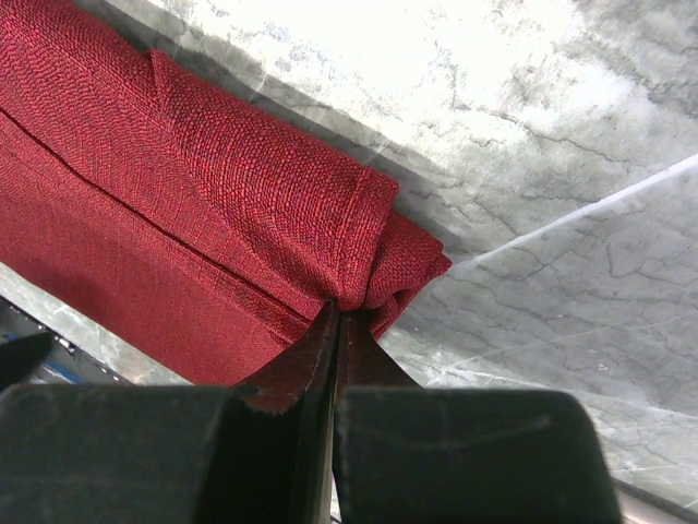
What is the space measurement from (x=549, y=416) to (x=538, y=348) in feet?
0.351

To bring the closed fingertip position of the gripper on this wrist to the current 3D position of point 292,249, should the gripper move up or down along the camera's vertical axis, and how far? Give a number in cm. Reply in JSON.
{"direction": "up", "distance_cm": 2.1}

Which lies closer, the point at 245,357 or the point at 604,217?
the point at 604,217

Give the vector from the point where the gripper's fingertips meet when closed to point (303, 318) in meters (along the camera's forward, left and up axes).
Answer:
(0.005, 0.014, -0.003)

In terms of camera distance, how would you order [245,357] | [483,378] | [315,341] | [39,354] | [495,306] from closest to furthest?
[315,341] → [495,306] → [483,378] → [245,357] → [39,354]

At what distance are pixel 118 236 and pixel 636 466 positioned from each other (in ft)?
0.688

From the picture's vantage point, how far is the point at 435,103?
3.89 inches

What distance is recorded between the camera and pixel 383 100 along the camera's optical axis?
0.341ft

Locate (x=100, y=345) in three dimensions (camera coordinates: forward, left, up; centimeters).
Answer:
(29.6, 17.9, -6.0)

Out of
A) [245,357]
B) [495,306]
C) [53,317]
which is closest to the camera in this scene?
[495,306]

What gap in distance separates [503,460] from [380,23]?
0.092 metres

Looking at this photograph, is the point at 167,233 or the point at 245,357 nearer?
the point at 167,233

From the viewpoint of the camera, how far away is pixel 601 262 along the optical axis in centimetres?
10.5

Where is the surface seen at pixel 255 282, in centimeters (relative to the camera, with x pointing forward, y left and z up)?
(15.1, 3.6, -0.8)

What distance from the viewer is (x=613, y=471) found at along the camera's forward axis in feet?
0.490

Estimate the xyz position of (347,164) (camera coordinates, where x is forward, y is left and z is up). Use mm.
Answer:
(107, 2, 24)

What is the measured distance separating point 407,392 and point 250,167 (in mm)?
85

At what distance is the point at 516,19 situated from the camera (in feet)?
0.271

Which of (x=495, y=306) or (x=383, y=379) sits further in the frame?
(x=495, y=306)

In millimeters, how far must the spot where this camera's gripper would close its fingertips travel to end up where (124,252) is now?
102

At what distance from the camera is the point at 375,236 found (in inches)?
4.32

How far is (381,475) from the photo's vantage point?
3.0 cm

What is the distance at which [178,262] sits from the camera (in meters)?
0.164

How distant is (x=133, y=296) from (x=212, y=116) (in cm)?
13.4

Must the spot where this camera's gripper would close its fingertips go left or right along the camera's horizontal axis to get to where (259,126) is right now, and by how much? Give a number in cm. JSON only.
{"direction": "left", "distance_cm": 1.9}

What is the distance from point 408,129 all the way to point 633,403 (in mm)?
105

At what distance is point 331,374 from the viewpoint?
0.093 meters
